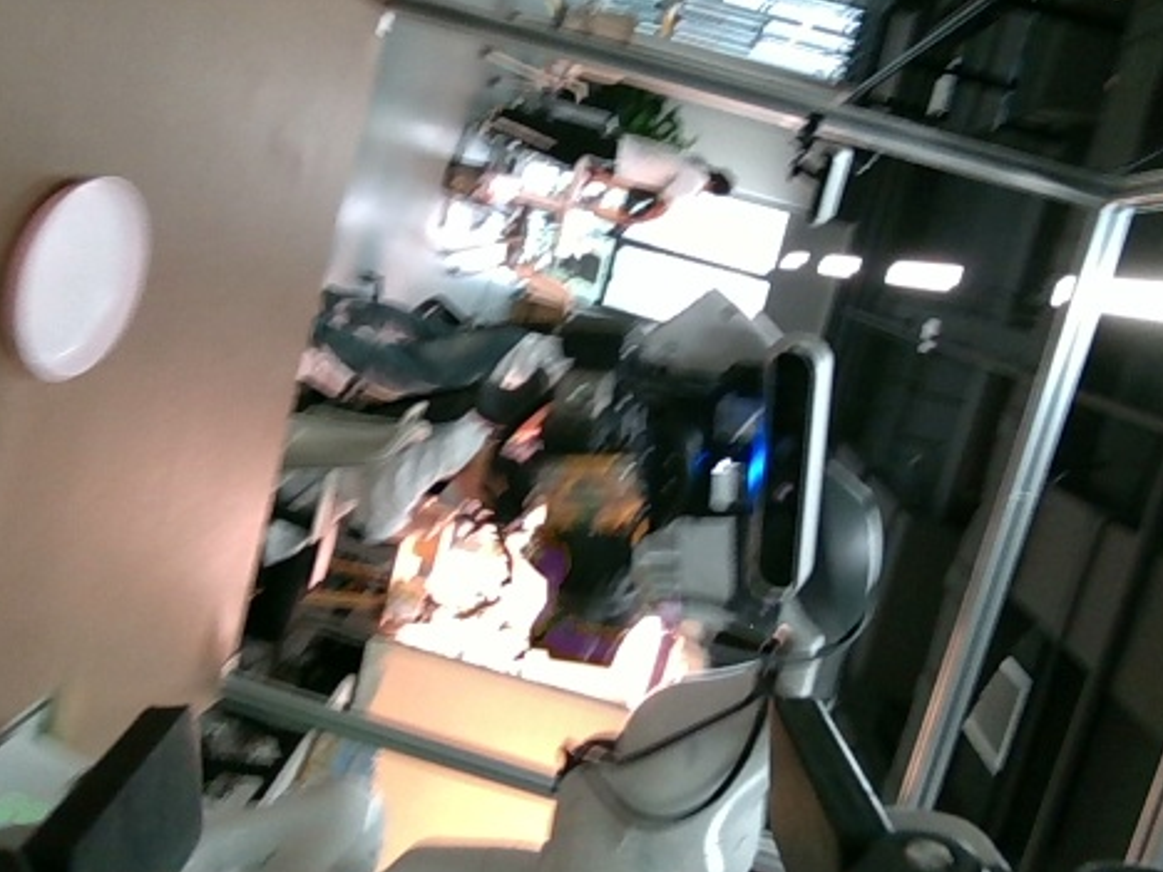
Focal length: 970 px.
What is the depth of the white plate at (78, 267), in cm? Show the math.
Actual size ≈ 18.8 cm
Edges: (42, 376), (108, 178)
Apparent size = √((108 - 42)² + (376 - 178)²) = 209 px
Distance from the camera = focal length · actual size / apparent size = 970 · 18.8 / 209 = 87.3 cm
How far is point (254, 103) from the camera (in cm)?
116.3
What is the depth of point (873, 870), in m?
0.102
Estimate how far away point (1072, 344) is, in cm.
149.8
